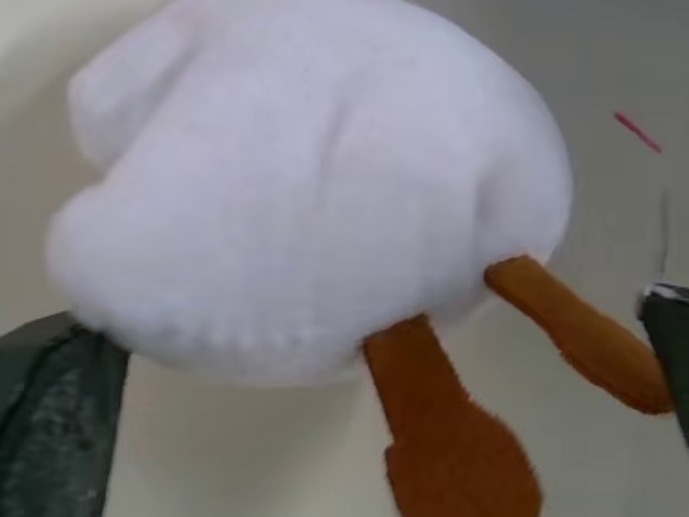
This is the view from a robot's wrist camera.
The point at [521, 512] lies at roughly 8.1 cm from the camera.
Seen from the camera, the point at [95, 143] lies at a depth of 10.1 cm.
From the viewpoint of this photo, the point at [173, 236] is 8.4 cm away.
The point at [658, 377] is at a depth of 9.7 cm.
